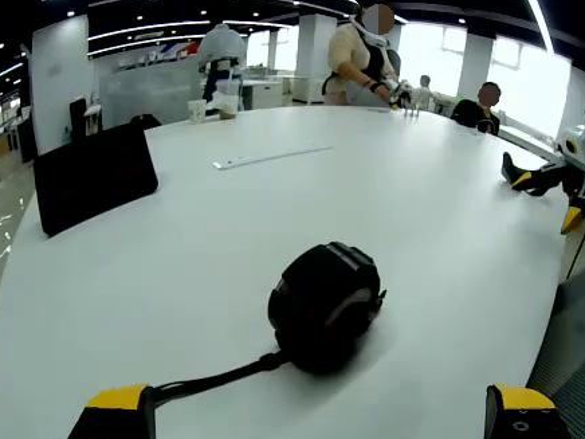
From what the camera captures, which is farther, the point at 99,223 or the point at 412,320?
the point at 99,223

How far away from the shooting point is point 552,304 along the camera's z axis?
0.840 feet

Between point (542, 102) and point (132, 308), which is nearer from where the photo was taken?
point (132, 308)

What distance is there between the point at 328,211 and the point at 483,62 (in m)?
5.555

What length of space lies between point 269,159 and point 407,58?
19.602ft

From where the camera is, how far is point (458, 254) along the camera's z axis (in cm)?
34.9

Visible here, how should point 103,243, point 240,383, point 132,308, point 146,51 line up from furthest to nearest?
point 146,51 > point 103,243 > point 132,308 > point 240,383

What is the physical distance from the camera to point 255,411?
0.171 m

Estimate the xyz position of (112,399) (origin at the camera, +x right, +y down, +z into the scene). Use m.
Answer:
(-0.071, 0.062, 0.074)

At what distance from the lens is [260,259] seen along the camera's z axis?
1.079ft

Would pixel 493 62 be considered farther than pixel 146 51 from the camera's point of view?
No

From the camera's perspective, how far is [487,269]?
0.322 metres

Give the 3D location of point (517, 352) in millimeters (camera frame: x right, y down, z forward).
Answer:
(234, 133, 203)

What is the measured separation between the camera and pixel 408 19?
4510 mm

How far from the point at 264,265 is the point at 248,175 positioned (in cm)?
27.3

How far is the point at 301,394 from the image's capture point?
186 millimetres

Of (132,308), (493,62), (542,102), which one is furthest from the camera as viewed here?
(493,62)

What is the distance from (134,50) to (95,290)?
6.771 metres

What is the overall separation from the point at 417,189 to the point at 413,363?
0.404 meters

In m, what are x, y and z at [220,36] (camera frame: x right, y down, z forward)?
(-0.738, -1.775, 2.278)

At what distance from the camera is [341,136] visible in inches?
34.02

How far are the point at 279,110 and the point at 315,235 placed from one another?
100.9 cm

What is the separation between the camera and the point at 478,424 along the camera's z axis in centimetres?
14.8
